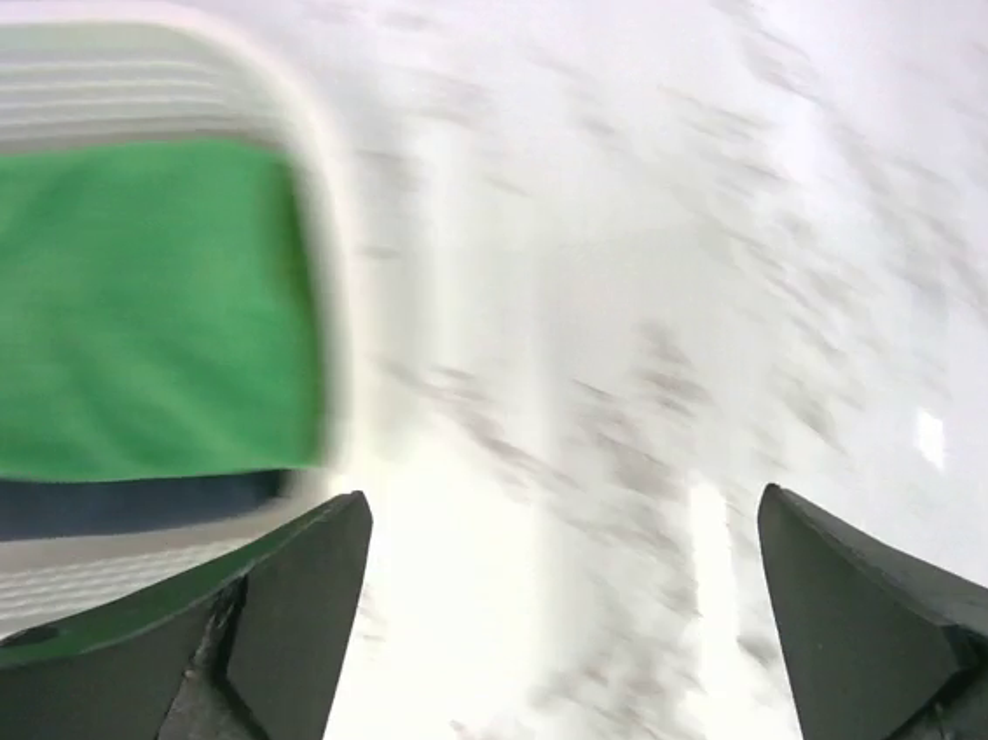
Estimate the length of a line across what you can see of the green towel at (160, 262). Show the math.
Actual span ≈ 14.8 cm
Endpoints: (160, 143), (160, 475)
Span in pixels = 475 − 143 = 332 px
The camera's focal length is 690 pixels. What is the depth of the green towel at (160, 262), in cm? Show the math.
Distance = focal length × actual span ÷ span in pixels = 690 × 14.8 ÷ 332 = 30.8 cm
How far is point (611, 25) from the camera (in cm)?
35.5
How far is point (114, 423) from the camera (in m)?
0.308
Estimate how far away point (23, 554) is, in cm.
33.1
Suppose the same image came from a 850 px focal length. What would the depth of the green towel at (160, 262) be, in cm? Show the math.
Distance = focal length × actual span ÷ span in pixels = 850 × 14.8 ÷ 332 = 37.9 cm
